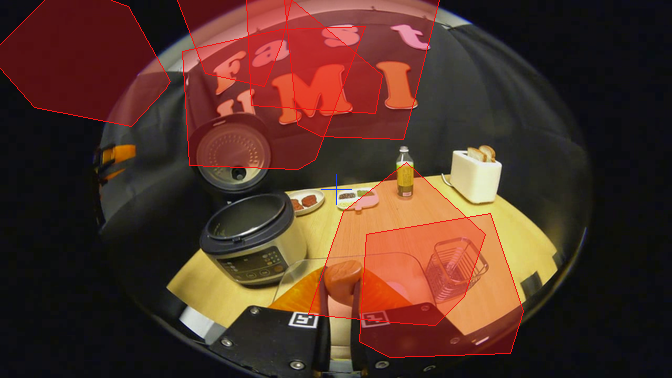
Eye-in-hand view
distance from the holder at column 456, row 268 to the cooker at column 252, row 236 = 41.4 cm
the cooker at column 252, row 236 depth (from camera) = 26.1 cm
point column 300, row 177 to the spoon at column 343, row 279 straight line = 81.6 cm
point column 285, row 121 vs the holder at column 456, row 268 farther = Point column 285, row 121
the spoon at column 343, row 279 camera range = 10.3 cm
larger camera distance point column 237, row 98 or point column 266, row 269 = Point column 237, row 98
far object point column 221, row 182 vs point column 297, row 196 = Point column 297, row 196
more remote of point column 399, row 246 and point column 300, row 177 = Point column 300, row 177
